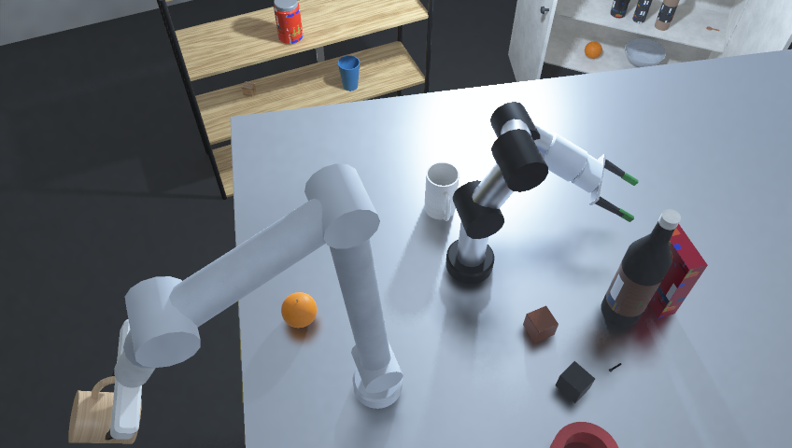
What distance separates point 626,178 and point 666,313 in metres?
0.28

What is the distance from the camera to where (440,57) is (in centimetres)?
312.4

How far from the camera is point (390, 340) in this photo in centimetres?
127.3

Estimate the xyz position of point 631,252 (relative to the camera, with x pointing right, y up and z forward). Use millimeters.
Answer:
(409, -49, 1158)

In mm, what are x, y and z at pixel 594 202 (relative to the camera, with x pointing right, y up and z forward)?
(386, 43, 1298)

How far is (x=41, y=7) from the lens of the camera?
3109 mm

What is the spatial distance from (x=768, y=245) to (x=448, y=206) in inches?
26.90

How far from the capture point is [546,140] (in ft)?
4.23

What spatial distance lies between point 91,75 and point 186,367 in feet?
5.24

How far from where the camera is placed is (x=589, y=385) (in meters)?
1.19

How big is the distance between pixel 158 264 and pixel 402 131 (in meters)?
1.25

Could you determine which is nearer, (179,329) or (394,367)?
(179,329)

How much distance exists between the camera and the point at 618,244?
55.52 inches

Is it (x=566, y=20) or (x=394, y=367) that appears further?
(x=566, y=20)

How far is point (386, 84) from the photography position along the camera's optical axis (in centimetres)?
255.4

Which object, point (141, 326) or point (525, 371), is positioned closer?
point (141, 326)

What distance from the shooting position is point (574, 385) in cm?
117.1

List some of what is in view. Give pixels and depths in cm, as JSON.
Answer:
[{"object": "bottle", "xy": [640, 273], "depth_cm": 115.0}, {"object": "mug", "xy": [438, 194], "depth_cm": 138.2}]
